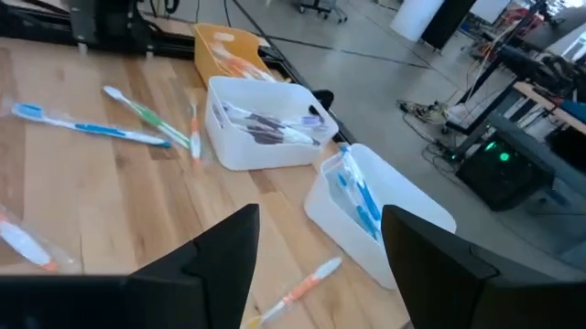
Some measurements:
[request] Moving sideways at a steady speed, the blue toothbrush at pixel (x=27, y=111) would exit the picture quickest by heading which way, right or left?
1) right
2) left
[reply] 2
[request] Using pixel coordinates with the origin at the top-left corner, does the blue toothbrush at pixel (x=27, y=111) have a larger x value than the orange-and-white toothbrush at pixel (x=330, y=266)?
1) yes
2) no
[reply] 2
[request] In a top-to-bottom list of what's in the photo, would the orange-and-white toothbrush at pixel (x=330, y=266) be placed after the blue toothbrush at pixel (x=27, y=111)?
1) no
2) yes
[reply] 2
